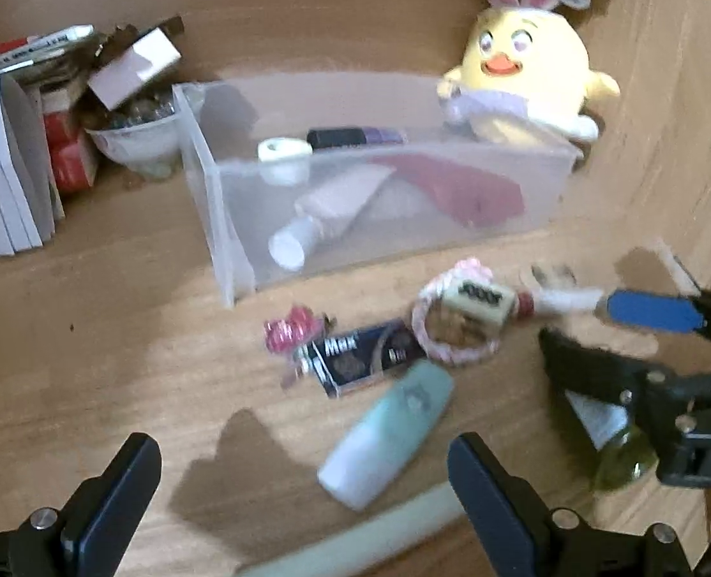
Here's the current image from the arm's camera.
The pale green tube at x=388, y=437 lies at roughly 137 mm from the camera.
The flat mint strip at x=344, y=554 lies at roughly 104 mm from the camera.
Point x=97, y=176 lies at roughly 286 mm from the camera.
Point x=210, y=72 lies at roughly 328 mm from the camera.
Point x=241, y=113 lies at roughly 275 mm from the camera.
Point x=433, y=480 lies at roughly 140 mm from the camera.
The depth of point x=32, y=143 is 188 mm.
